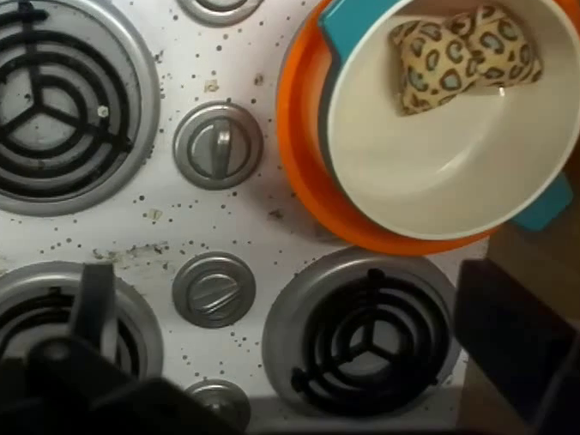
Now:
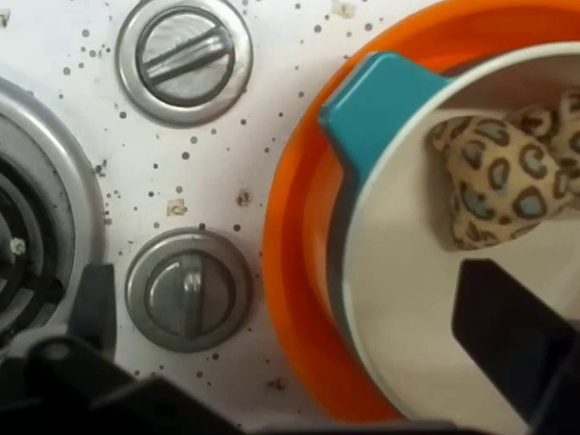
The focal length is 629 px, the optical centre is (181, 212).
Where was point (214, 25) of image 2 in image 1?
out of view
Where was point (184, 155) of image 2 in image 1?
[218, 48]
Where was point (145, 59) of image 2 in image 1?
out of view
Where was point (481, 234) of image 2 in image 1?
[420, 102]
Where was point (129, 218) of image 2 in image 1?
[178, 93]
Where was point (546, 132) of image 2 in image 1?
[466, 32]
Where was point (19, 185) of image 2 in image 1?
[104, 68]
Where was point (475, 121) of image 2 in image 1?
[421, 24]
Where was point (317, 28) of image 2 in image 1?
out of view
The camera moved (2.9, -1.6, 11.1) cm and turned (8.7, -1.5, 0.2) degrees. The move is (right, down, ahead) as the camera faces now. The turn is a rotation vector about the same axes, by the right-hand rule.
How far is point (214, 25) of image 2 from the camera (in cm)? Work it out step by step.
Same point in image 1: out of view, so can't triangulate
Depth: about 24.1 cm
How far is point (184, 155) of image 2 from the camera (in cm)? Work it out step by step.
Same point in image 1: (218, 48)
Lens distortion: small
Without the rotation = (218, 48) rotated by (-8.7, 1.5, -0.2) degrees = (233, 146)
Parallax in x = 233 - 184 = 49 px
Pixels from centre = 233 - 181 = 52 px
Depth = (focal length * move right - pixels from centre * move ahead) / parallax = (629 * 2.9 - 52 * 11.1) / 49 = (1824.1 - 577.2) / 49 = 1246.9 / 49 = 25.4 cm
